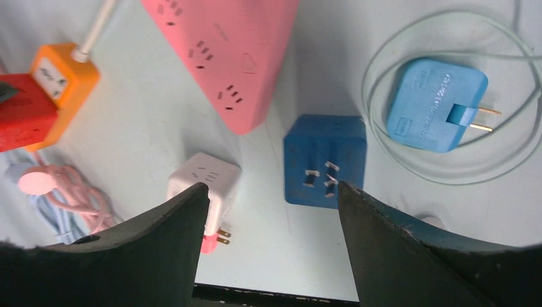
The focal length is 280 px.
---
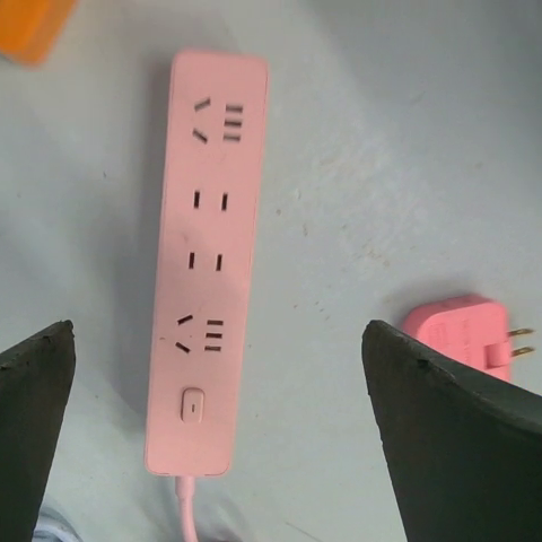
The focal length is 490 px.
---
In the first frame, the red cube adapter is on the left.
